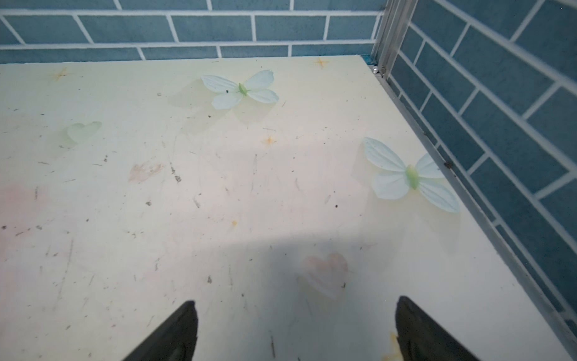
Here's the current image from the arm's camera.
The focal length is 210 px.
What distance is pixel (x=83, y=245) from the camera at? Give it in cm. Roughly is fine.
17
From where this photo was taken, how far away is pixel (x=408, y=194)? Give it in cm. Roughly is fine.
21
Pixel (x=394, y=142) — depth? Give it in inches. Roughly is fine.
10
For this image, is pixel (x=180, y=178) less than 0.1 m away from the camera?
no
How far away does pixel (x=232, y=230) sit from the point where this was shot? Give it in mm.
181
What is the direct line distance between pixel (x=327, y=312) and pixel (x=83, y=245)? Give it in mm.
195
